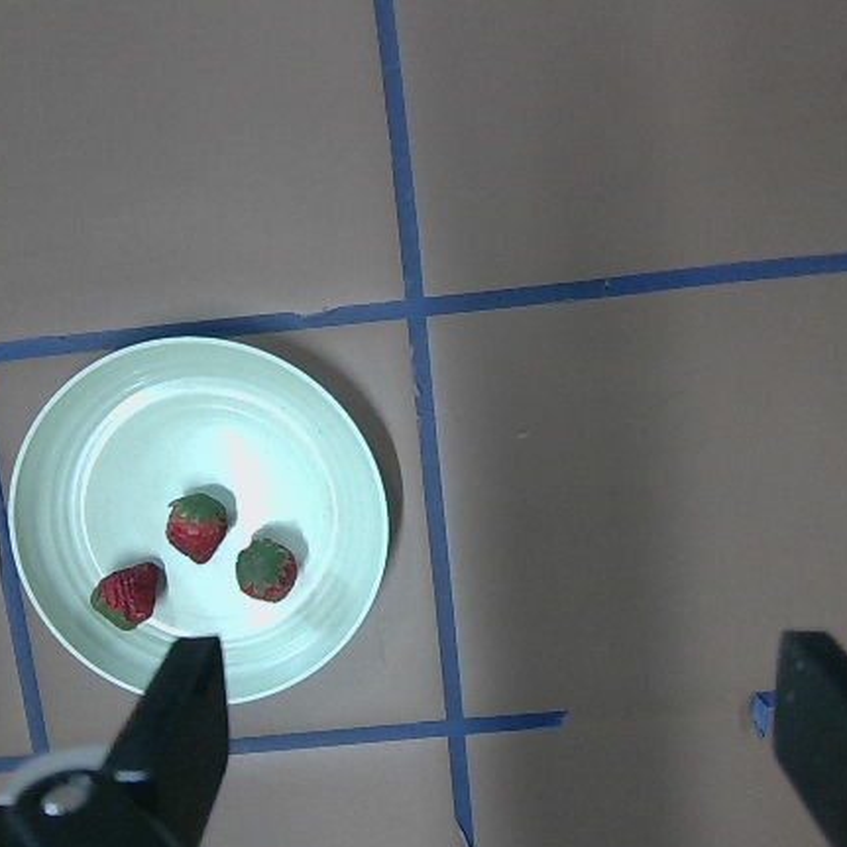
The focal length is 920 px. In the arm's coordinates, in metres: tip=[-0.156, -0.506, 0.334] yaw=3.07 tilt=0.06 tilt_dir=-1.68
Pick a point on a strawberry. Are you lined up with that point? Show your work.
Strawberry: at (195, 531)
Spot straight below the gripper: (468, 416)
Offset right in the picture ≈ -0.140 m
Offset up in the picture ≈ -0.053 m
Picture right, in the arm's axes = (cos(yaw), sin(yaw)) = (cos(3.07), sin(3.07)) = (-0.997, 0.072)
Picture up, in the arm's axes = (-sin(yaw), cos(yaw)) = (-0.072, -0.997)
Move = offset right × picture right + offset up × picture up = -0.140 × (-0.997, 0.072) + (-0.053) × (-0.072, -0.997) = (0.143, 0.043) m
Target = tip + move = (-0.156, -0.506) + (0.143, 0.043) = (-0.013, -0.463) m
Distance to move = √(0.143² + 0.043²) = 0.149 m
Lined up (within 0.02 m)? 0.149 ≥ 0.02, so no
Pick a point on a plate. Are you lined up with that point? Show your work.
Plate: at (173, 417)
Spot straight below the gripper: (468, 416)
Offset right in the picture ≈ -0.158 m
Offset up in the picture ≈ 0.002 m
Picture right, in the arm's axes = (cos(yaw), sin(yaw)) = (cos(3.07), sin(3.07)) = (-0.997, 0.072)
Picture up, in the arm's axes = (-sin(yaw), cos(yaw)) = (-0.072, -0.997)
Move = offset right × picture right + offset up × picture up = -0.158 × (-0.997, 0.072) + 0.002 × (-0.072, -0.997) = (0.157, -0.013) m
Target = tip + move = (-0.156, -0.506) + (0.157, -0.013) = (0.001, -0.519) m
Distance to move = √(0.157² + (-0.013)²) = 0.158 m
Lined up (within 0.02 m)? 0.158 ≥ 0.02, so no
